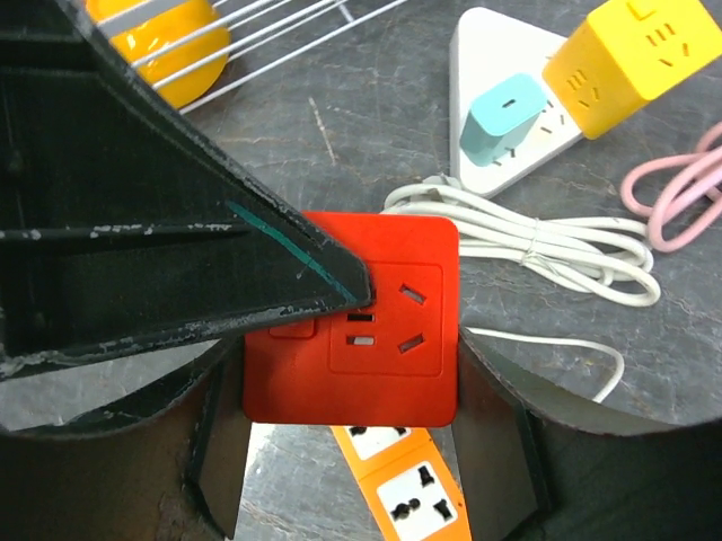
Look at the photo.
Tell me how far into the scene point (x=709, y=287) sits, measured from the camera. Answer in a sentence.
The depth is 11.2 inches.
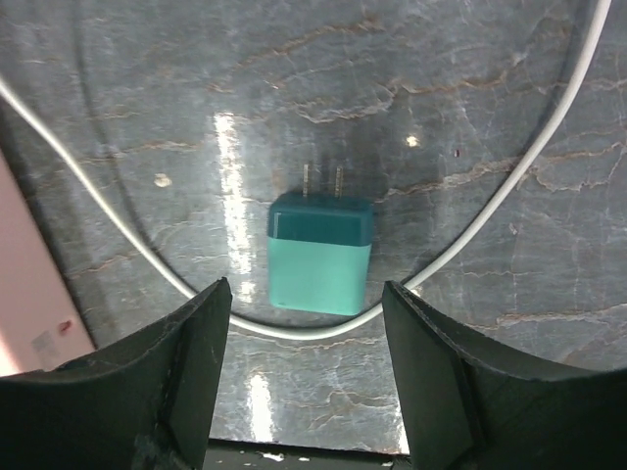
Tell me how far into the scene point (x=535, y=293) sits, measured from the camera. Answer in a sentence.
The depth is 6.7 inches.
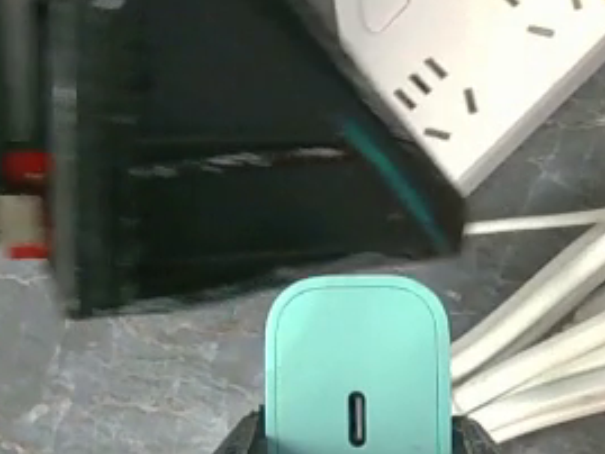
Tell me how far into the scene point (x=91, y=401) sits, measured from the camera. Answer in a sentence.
The depth is 12.6 inches.
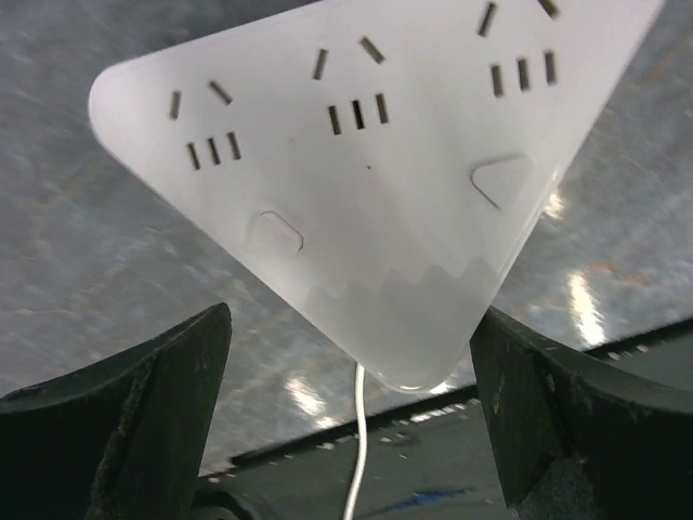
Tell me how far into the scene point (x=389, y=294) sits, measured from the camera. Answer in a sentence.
The depth is 4.9 inches.
